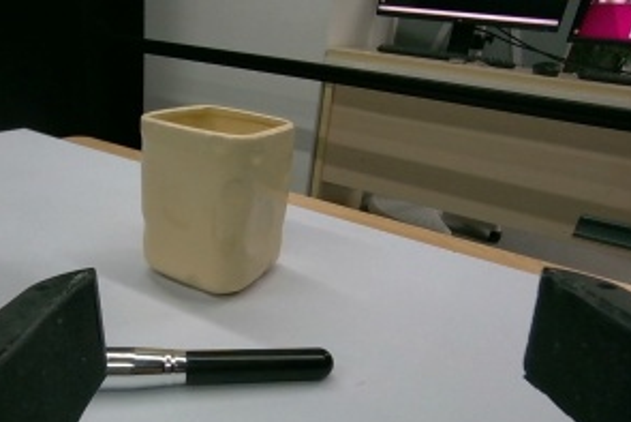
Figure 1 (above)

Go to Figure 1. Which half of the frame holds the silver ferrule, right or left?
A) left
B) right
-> A
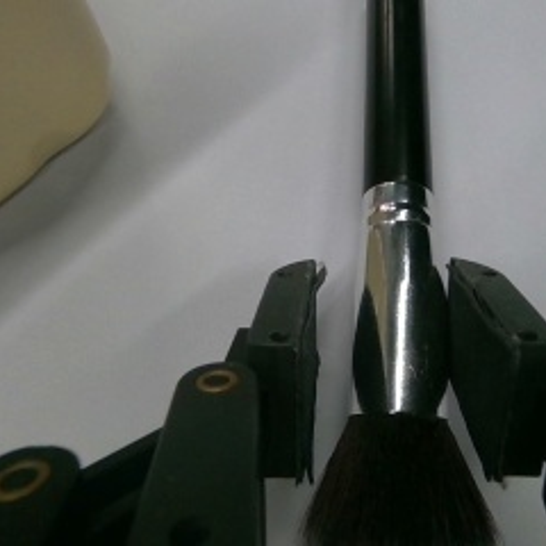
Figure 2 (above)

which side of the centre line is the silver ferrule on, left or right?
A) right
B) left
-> A
